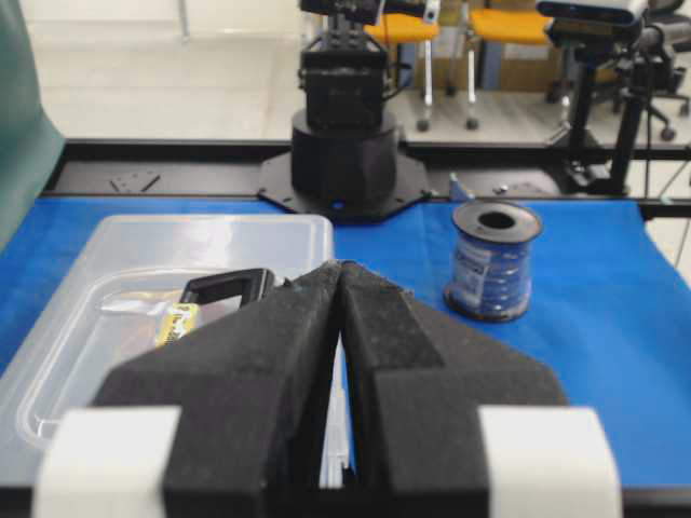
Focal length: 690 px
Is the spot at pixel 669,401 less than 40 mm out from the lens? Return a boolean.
False
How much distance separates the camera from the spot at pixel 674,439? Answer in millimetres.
87 mm
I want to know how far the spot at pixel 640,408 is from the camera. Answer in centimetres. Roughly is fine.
9 cm
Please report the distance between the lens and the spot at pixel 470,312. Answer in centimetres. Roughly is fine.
56 cm
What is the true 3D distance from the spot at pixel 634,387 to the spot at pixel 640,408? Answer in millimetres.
3 mm
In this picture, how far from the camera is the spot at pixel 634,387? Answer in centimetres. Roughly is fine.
9 cm
